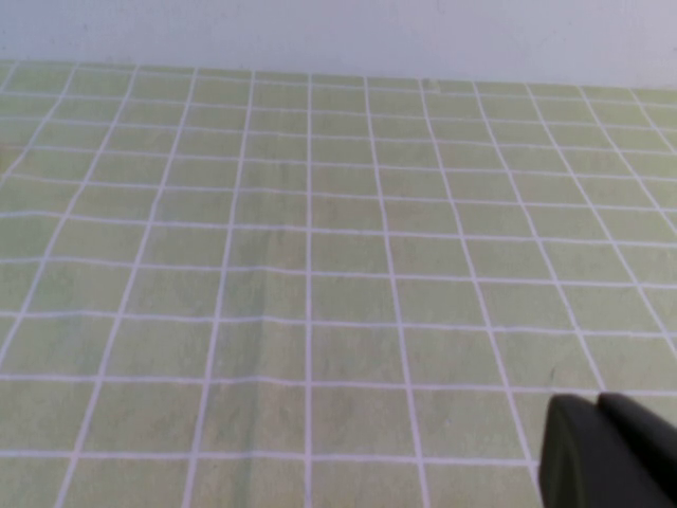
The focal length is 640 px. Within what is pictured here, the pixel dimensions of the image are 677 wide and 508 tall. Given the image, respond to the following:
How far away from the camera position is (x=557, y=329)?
340mm

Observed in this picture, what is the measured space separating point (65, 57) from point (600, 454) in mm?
545

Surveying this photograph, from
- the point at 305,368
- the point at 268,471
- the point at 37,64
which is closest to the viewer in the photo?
the point at 268,471

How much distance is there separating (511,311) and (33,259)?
0.260m

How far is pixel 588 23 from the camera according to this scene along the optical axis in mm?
545

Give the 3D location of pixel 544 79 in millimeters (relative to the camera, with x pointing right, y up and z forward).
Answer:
(186, 167, 575)

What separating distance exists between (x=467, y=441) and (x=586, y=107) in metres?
0.369

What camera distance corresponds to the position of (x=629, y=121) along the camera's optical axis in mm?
529

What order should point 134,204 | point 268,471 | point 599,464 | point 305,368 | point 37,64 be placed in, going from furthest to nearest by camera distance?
1. point 37,64
2. point 134,204
3. point 305,368
4. point 268,471
5. point 599,464

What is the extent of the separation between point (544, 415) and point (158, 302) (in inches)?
7.76

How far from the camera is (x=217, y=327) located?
0.322 metres

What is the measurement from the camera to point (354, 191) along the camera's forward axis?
0.425 metres

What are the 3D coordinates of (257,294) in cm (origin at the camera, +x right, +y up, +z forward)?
(-4.1, -1.4, 34.2)

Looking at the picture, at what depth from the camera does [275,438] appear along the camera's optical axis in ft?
0.904

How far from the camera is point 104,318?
32.1 cm

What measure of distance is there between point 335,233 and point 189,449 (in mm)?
166

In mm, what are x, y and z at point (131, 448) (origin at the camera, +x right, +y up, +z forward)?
(-84, -75, 267)

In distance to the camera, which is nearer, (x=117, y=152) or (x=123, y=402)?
(x=123, y=402)

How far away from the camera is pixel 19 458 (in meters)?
0.260

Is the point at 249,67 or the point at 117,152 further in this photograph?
the point at 249,67

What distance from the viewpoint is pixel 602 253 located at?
1.293 ft

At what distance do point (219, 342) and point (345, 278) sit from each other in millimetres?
82

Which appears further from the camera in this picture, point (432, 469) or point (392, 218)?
point (392, 218)
